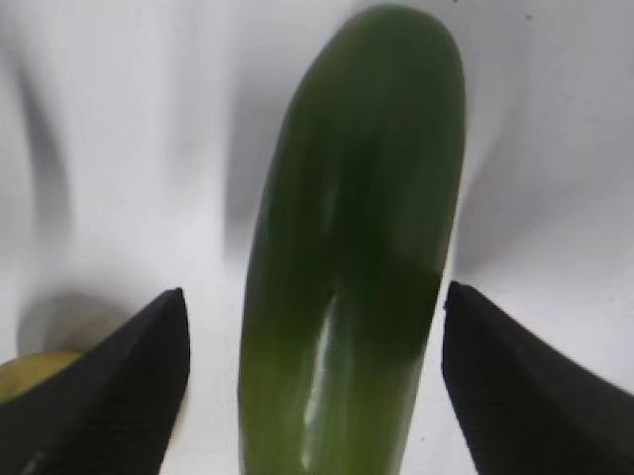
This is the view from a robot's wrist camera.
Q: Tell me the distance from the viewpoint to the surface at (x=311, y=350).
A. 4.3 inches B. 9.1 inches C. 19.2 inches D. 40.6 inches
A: A
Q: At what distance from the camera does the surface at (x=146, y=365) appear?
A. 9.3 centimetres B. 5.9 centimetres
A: A
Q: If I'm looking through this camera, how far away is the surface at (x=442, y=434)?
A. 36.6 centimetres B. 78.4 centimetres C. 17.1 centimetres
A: C
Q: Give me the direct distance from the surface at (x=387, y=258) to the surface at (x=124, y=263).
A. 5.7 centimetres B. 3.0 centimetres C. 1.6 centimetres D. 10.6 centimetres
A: D
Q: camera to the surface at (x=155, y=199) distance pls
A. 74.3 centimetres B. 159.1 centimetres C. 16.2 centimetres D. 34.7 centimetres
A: C
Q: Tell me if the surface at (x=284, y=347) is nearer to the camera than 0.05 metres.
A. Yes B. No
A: B
